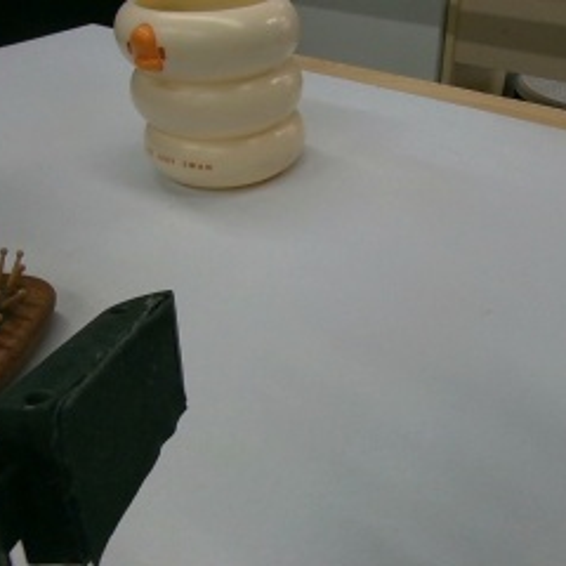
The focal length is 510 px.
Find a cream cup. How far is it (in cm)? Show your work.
Location: (189, 41)
Opposite edges: (119, 41), (295, 41)
Apparent span = 295 - 119 = 176 px
Real span: about 9.3 cm
Depth = focal length * real span / apparent span = 510 * 9.3 / 176 = 26.9 cm
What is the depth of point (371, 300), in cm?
23.7
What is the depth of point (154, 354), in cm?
8.3
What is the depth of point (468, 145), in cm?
36.4
